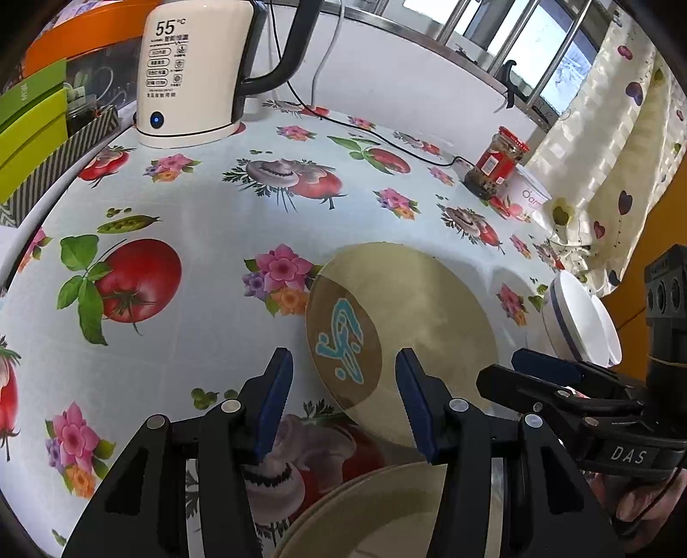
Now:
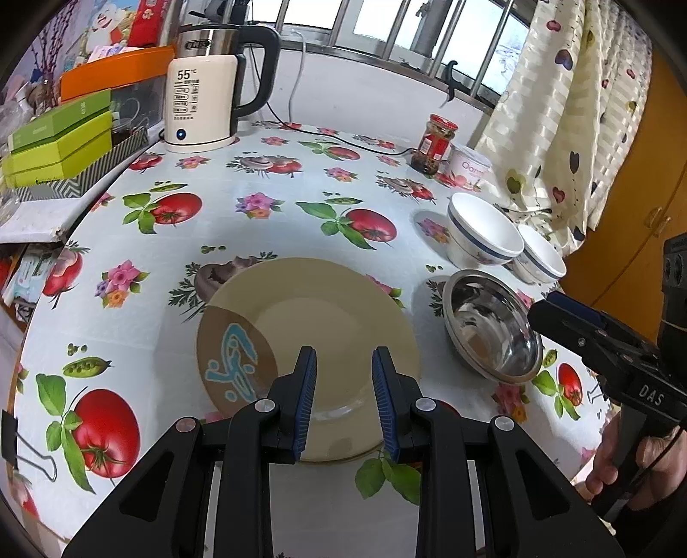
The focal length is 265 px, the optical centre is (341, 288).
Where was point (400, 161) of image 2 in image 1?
[452, 176]
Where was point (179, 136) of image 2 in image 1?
[154, 123]
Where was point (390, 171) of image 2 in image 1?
[449, 195]
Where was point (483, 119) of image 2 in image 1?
[536, 134]
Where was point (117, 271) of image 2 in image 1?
[65, 424]
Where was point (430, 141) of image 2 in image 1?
[497, 160]
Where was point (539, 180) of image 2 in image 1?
[584, 213]
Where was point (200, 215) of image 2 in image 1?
[179, 302]
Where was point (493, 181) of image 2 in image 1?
[538, 207]
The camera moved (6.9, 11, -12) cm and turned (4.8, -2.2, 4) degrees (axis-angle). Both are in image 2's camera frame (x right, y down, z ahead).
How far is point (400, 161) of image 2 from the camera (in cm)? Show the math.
In image 1: (452, 176)
Lens distortion: too large to triangulate
Depth ~ 54.8 cm
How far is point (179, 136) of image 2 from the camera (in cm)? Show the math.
In image 1: (154, 123)
Lens distortion: too large to triangulate
Depth ~ 33.3 cm
